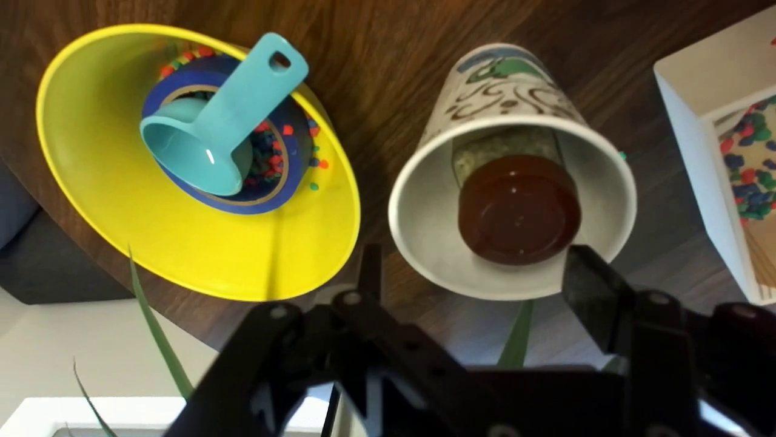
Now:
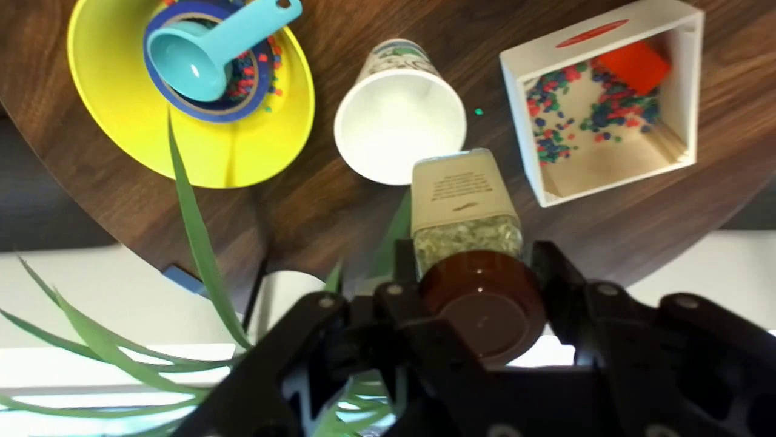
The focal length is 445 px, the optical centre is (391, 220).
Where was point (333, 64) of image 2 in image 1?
[392, 114]
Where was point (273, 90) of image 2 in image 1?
[315, 162]
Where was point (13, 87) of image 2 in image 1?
[48, 191]
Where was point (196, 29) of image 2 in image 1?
[189, 111]
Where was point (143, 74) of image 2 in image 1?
[155, 168]
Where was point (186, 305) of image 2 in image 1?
hidden
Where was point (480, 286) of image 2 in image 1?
moved
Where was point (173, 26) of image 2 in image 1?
[163, 111]
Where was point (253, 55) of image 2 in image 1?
[275, 128]
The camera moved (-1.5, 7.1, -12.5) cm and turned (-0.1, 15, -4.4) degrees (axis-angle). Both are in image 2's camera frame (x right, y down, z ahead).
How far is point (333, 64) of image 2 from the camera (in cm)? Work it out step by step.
In image 1: (392, 114)
Lens distortion: small
With the camera's turn undone = (392, 114) rotated by (0.1, -15, 4.4) degrees = (282, 106)
Shift in x = 282 - 333 = -51 px
Pixels from centre = 282 - 391 = -109 px
Depth = (focal length × move right - pixels from centre × move ahead) / shift = (445 × (-1.5) - (-109) × (-12.5)) / (-51) = (-667.5 - 1362.5) / (-51) = -2030 / (-51) = 39.8 cm
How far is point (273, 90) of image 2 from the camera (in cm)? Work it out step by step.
In image 1: (315, 162)
Lens distortion: small
With the camera's turn undone = (315, 162) rotated by (0.1, -15, 4.4) degrees = (192, 145)
Shift in x = 192 - 273 = -81 px
Pixels from centre = 192 - 391 = -199 px
Depth = (focal length × move right - pixels from centre × move ahead) / shift = (445 × (-1.5) - (-199) × (-12.5)) / (-81) = (-667.5 - 2487.5) / (-81) = -3155 / (-81) = 39.0 cm
